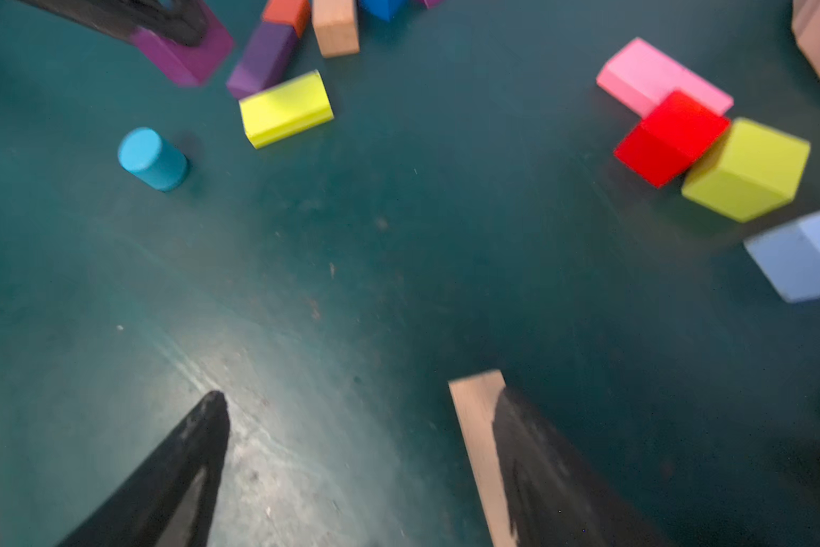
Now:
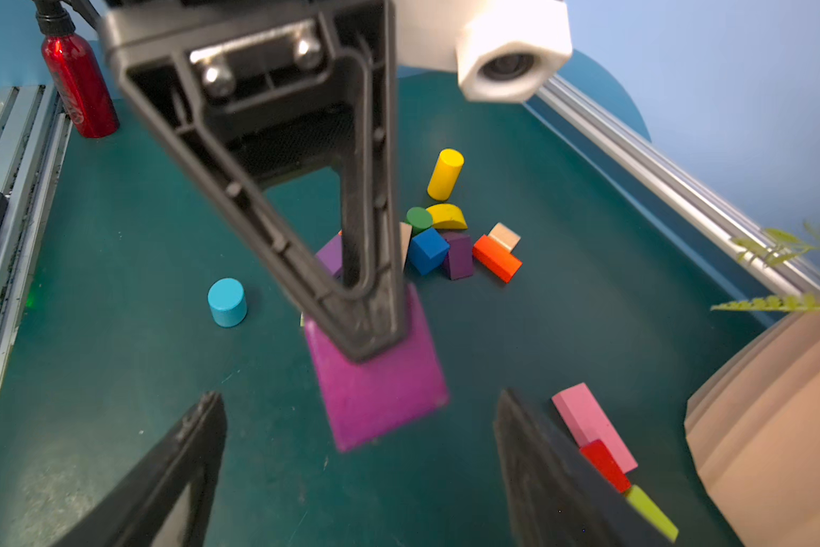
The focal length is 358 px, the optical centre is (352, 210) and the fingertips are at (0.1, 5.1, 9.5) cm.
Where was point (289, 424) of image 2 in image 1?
[278, 251]
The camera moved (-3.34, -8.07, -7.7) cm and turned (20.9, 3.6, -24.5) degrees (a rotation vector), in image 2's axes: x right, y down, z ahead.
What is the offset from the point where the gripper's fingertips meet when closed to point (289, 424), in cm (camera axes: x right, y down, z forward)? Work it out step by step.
Same point in image 1: (278, 251)
Lens distortion: small
Without the rotation = (278, 251) rotated by (-20.9, -3.6, 24.5) degrees = (205, 347)
Parallax in x = 205 - 289 = -84 px
Pixels from centre = 205 - 352 = -147 px
Depth = (focal length · move right - pixels from centre · move ahead) / parallax = (358 · (-3.34) - (-147) · (-7.7)) / (-84) = (-1195.72 - 1131.9) / (-84) = -2327.62 / (-84) = 27.7 cm
Right of the camera ≈ -4.9 cm
Down from the camera ≈ 15.5 cm
Offset = (right, down, depth) - fingertips = (-4.9, 15.5, 27.7) - (0.1, 5.1, 9.5) = (-5.0, 10.4, 18.2) cm
Would closing now pinch that exact spot? no
